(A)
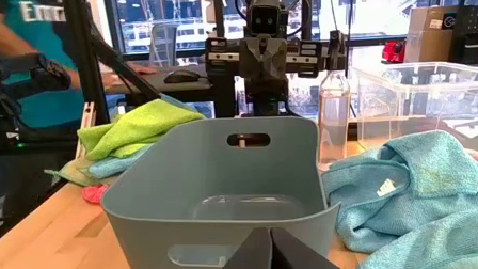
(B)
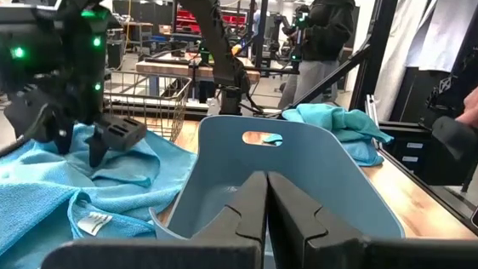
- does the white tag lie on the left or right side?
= left
